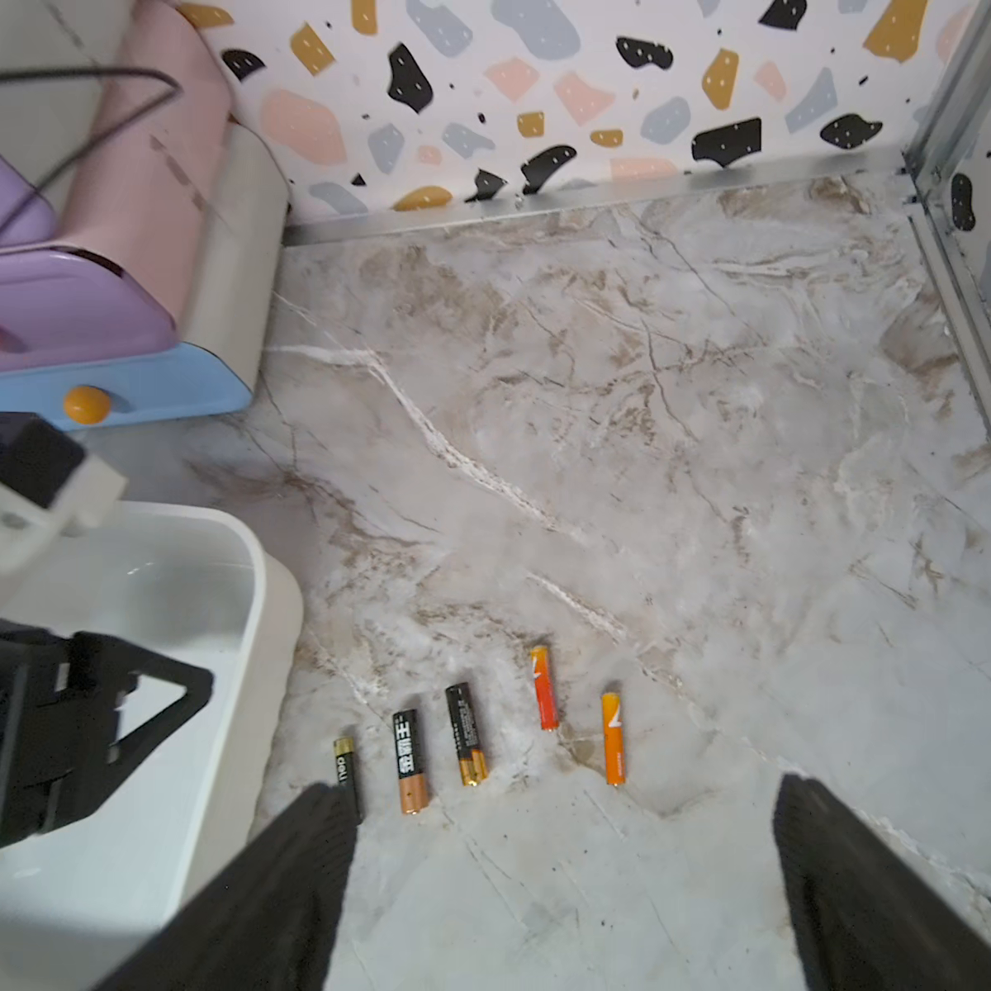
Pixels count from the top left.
The sideways correction needed to align the end effector with the black-and-copper cylindrical battery at (459, 704) is 2.4 inches to the left.
The approach-axis offset between the TCP and the black-and-copper cylindrical battery at (459, 704) is 6.5 inches.
The remaining forward travel before the fingers are even with the orange battery at (608, 699) is 6.6 inches.
Relative to the gripper, the orange battery at (608, 699) is on the right.
